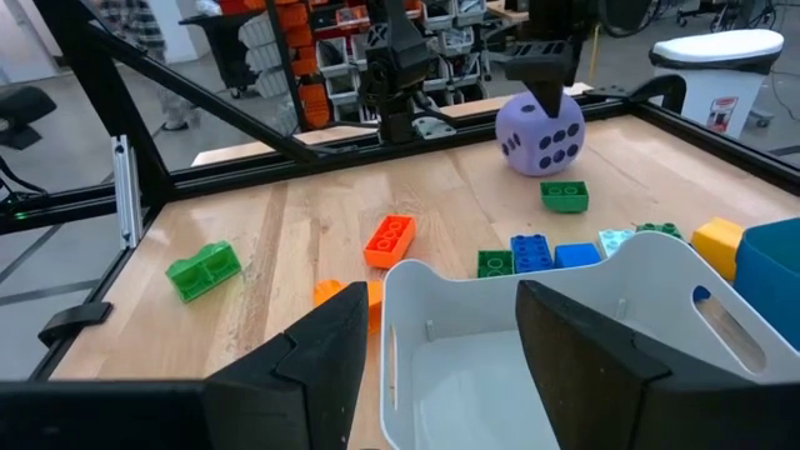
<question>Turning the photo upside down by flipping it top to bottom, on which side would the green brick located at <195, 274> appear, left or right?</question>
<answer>Left</answer>
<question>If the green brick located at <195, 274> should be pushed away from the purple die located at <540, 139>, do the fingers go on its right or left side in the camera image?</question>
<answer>Right</answer>
